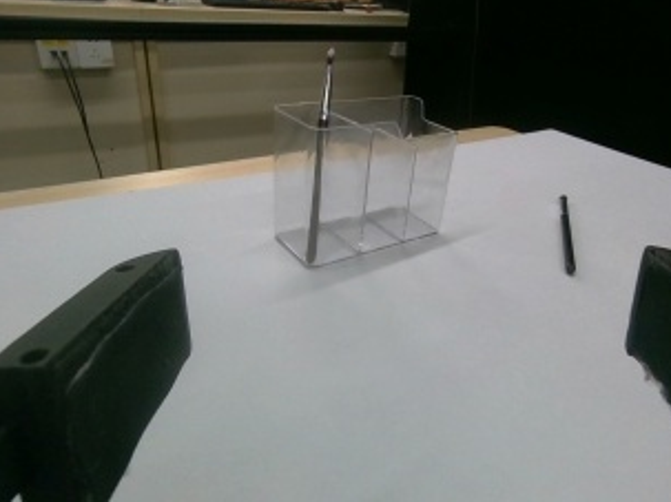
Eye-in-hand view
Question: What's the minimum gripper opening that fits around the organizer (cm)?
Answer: 13.3 centimeters

